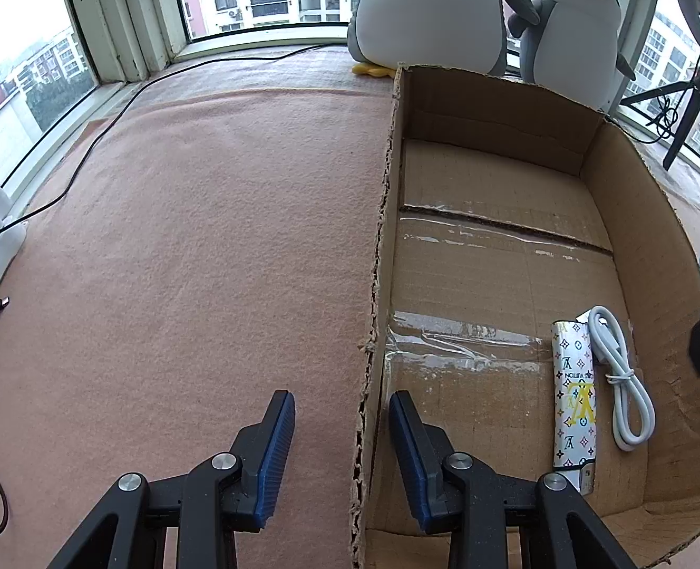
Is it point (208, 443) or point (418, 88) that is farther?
point (418, 88)

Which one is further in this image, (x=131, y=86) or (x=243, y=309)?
(x=131, y=86)

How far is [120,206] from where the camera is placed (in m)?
0.199

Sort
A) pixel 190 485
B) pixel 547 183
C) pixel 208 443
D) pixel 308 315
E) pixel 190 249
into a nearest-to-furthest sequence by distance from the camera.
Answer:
pixel 190 485 → pixel 208 443 → pixel 308 315 → pixel 190 249 → pixel 547 183

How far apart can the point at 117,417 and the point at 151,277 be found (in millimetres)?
82

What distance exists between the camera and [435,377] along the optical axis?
0.133 metres

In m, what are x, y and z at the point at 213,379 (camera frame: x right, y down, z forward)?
(-0.063, 0.043, 0.136)

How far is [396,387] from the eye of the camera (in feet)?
0.428

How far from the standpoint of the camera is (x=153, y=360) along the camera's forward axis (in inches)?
5.47

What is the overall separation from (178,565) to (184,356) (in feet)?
0.376

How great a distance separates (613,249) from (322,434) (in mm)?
220

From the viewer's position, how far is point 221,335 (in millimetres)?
147

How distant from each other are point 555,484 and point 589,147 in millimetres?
249

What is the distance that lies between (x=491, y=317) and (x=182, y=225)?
7.36 inches

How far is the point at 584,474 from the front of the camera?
3.68 inches

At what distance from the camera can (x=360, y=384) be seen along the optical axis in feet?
0.446

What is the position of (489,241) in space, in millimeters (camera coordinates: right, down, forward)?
(79, -26, 173)

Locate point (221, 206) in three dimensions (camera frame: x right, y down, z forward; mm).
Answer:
(-81, -51, 192)

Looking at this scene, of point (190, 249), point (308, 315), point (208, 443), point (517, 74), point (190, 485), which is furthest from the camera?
point (517, 74)

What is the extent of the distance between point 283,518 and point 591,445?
136 mm

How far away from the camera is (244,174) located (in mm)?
209

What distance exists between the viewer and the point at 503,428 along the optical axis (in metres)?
0.119

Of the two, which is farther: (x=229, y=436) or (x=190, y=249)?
(x=190, y=249)
